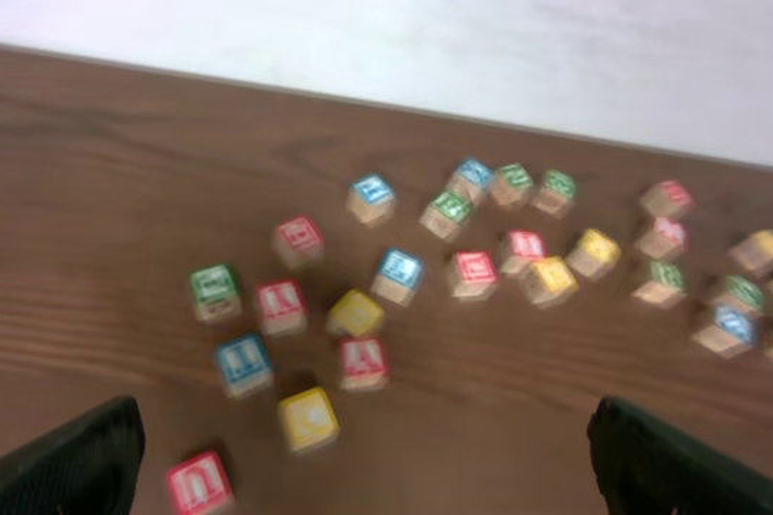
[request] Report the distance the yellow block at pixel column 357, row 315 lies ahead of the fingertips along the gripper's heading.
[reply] 23.7 cm.
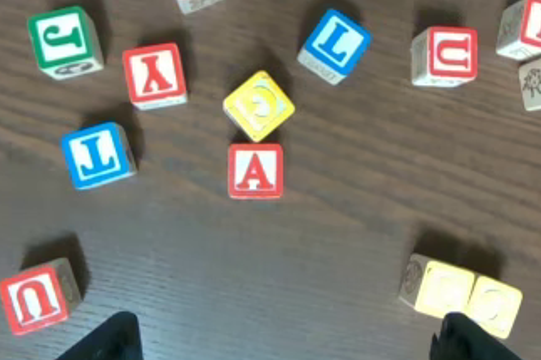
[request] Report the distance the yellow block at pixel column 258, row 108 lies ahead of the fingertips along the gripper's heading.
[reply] 21.5 cm.
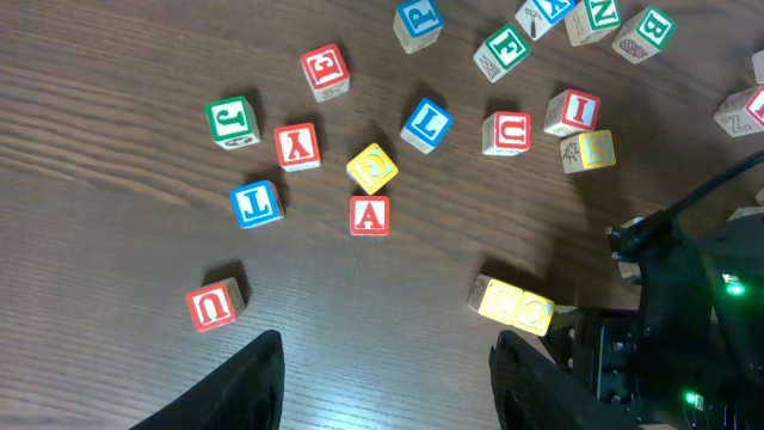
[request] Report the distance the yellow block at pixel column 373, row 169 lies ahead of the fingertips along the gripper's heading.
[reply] 21.8 cm.
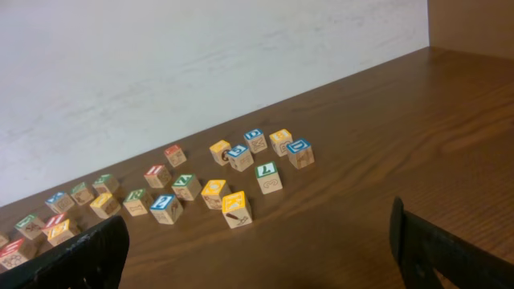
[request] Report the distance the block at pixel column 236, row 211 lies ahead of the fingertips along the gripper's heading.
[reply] 18.5 cm.
